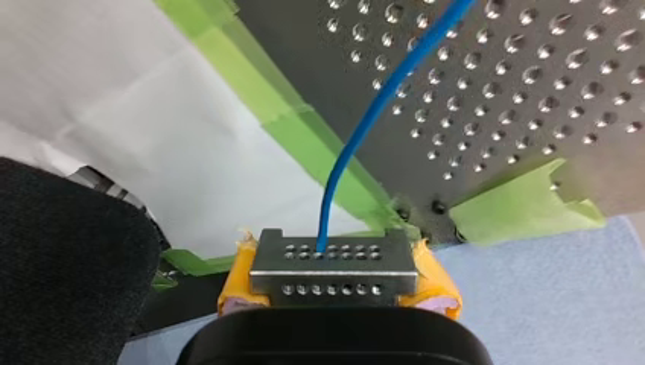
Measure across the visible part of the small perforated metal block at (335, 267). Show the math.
Real span ≈ 3.9 cm
Edges: (251, 267), (414, 267)
Span in the image = 414 − 251 = 163 px
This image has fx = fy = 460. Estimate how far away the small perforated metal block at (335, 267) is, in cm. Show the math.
Depth = focal length × real span / span in the image = 460 × 3.9 / 163 = 11.0 cm
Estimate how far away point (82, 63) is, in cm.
32.4
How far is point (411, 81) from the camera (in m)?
0.24
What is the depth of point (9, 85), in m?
0.38
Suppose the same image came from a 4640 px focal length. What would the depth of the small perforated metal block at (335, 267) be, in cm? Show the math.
Depth = focal length × real span / span in the image = 4640 × 3.9 / 163 = 111.0 cm
